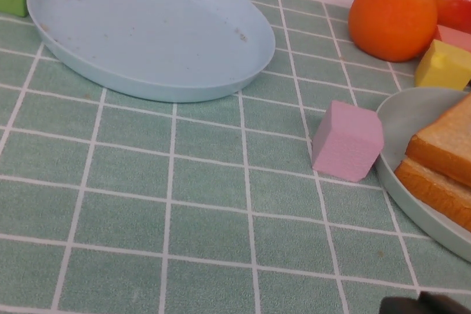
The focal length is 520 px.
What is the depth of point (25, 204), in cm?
28.5
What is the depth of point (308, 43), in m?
0.516
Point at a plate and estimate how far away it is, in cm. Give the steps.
Pixel: (168, 44)
Edges: (46, 45), (274, 45)
Size in the image = 274 − 46 = 228 px
True size ≈ 18.8 cm
Distance from the camera = focal length × true size ÷ size in the image = 520 × 18.8 ÷ 228 = 42.9 cm
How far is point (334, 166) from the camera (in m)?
0.360
